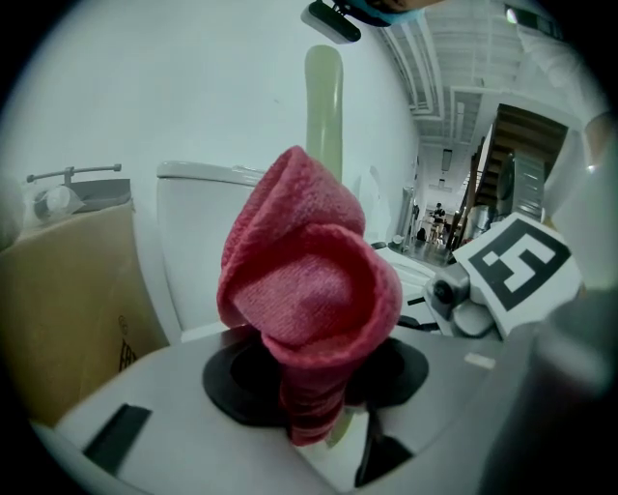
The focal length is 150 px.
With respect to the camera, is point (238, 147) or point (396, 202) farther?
point (396, 202)

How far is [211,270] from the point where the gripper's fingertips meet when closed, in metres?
0.247

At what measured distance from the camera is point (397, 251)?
216.3 centimetres

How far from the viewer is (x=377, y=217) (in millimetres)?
1078

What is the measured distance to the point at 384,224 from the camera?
110.1 cm

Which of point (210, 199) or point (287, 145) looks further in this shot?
point (287, 145)

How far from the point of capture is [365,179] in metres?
0.910

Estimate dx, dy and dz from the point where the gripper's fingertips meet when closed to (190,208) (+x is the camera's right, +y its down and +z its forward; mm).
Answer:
(-206, -117, 87)

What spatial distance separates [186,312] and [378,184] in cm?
130.4

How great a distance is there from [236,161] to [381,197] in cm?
107.6

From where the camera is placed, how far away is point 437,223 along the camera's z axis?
523.3 centimetres

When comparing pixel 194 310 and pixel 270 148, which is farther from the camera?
pixel 270 148

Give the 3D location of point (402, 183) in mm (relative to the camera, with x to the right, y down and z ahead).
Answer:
(1362, -945, 1861)

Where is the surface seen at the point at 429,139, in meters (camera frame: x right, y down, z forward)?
(2.720, -2.456, 2.327)

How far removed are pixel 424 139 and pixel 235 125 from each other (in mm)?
4121

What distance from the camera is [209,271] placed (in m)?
0.249

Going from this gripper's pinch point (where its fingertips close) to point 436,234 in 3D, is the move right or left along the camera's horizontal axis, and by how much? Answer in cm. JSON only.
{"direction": "right", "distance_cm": 568.0}

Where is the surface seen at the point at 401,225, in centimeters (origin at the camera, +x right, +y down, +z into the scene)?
(147.1, -33.9, 213.3)

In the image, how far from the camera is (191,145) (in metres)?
0.296

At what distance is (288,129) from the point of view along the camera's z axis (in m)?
0.486

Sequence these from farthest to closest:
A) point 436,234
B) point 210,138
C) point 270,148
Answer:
point 436,234
point 270,148
point 210,138

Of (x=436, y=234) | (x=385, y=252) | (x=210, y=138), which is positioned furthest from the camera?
(x=436, y=234)

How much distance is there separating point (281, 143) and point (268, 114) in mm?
120

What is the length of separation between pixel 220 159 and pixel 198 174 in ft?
0.837

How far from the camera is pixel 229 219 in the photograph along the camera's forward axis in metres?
0.253

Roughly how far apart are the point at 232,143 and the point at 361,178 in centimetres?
77.5

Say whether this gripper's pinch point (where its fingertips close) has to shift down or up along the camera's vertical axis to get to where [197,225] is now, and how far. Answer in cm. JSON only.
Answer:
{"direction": "up", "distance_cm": 8.9}
